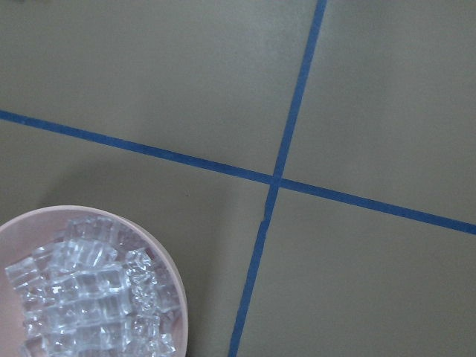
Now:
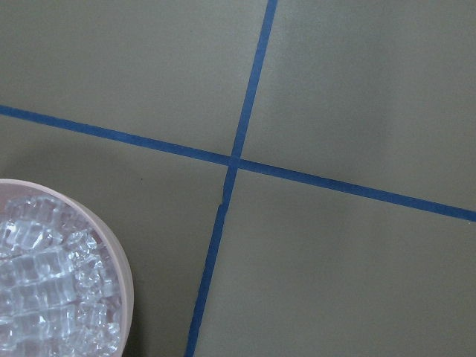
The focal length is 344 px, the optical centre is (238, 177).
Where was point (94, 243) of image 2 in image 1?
[148, 260]
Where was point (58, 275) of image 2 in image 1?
[116, 290]
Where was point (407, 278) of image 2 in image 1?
[438, 295]
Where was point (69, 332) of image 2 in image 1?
[127, 341]
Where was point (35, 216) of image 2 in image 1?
[97, 236]
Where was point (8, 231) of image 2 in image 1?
[72, 249]
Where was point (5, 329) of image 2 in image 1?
[69, 338]
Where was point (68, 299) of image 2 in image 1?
[125, 311]
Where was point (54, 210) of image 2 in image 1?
[111, 229]
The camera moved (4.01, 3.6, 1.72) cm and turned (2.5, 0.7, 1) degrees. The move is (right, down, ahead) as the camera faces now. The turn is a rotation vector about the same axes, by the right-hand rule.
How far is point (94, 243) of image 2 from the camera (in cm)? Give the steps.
Match in image 1: (148, 260)
Lens distortion: small
With the camera's turn undone = (148, 260) rotated by (-2.5, -0.7, -1) degrees = (144, 278)
Shift in x = 144 - 94 = 50 px
Pixels from centre = 144 - 238 = -94 px
Depth = (focal length * move right - pixels from centre * move ahead) / shift = (344 * 4.01 - (-94) * 1.72) / 50 = (1379.44 - (-161.68)) / 50 = 1541.12 / 50 = 30.8 cm
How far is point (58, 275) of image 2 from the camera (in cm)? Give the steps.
Match in image 1: (116, 290)
Lens distortion: small
With the camera's turn undone = (116, 290) rotated by (-2.5, -0.7, -1) degrees = (111, 310)
Shift in x = 111 - 58 = 53 px
Pixels from centre = 111 - 238 = -127 px
Depth = (focal length * move right - pixels from centre * move ahead) / shift = (344 * 4.01 - (-127) * 1.72) / 53 = (1379.44 - (-218.44)) / 53 = 1597.88 / 53 = 30.1 cm
